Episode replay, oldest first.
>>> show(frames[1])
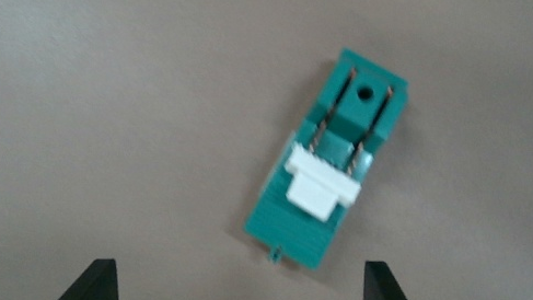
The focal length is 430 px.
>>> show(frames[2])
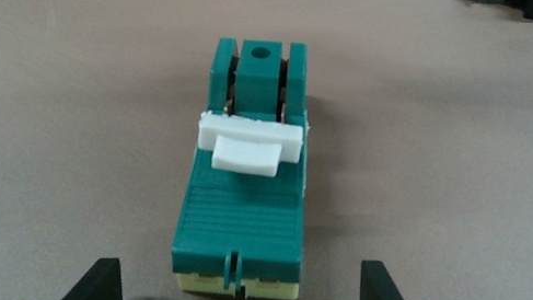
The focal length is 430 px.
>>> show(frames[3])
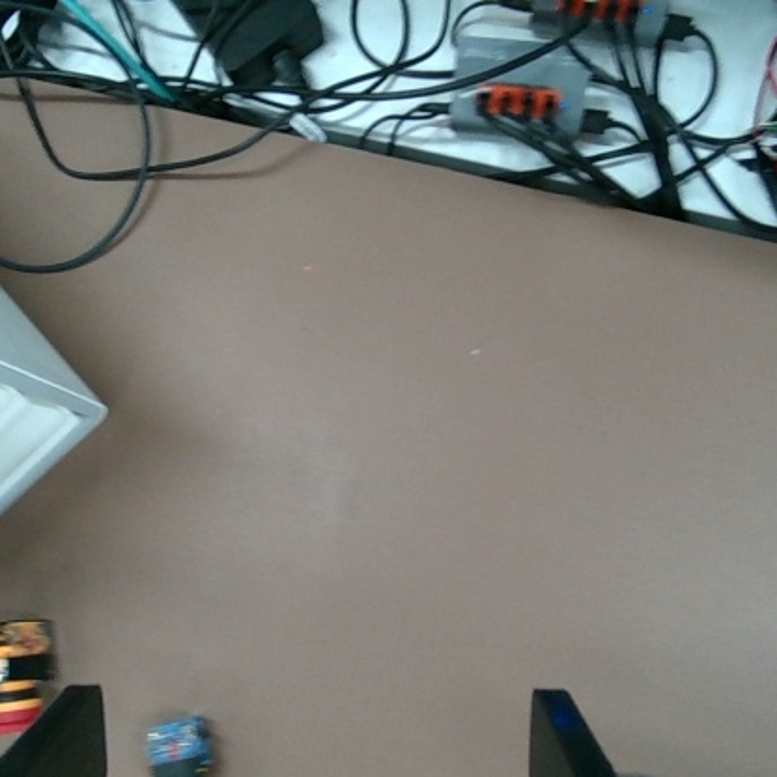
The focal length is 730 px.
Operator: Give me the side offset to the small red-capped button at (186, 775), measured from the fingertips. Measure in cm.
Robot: left 10.7
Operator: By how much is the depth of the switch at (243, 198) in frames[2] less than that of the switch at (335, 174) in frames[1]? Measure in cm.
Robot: 5.9
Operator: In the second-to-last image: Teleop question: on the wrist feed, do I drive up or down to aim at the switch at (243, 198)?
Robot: up
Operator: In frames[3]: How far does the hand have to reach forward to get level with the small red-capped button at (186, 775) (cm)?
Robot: 29.8
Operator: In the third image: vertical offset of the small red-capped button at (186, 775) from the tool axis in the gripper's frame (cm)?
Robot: down 17.6
